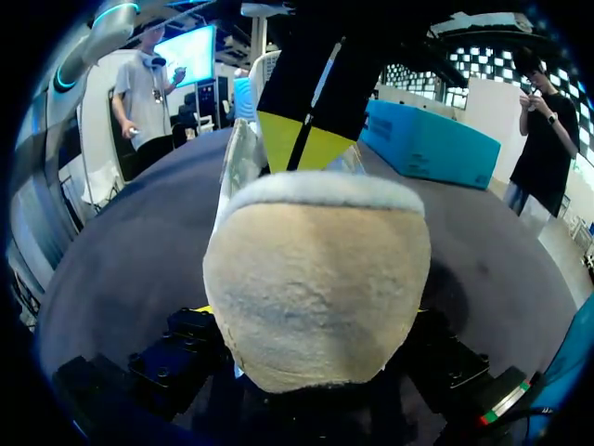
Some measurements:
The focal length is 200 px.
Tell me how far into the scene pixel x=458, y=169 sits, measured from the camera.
about 0.33 m
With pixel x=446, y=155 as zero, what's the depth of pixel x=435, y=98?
about 4.08 m
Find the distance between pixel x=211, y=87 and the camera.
about 3.23 m
